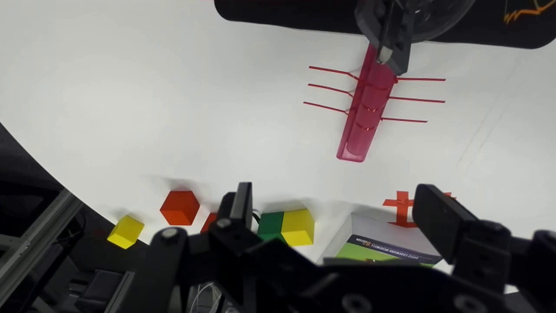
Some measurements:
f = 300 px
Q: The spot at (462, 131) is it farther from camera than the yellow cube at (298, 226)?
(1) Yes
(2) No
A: (2) No
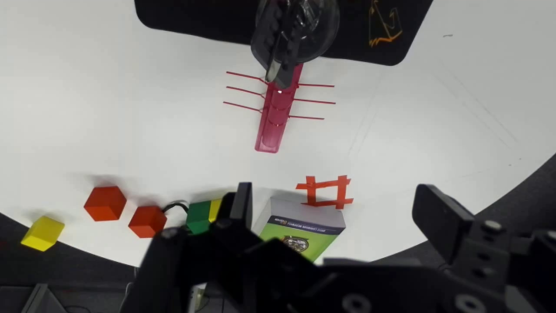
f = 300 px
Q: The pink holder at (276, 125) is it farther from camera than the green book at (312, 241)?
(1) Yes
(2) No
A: (2) No
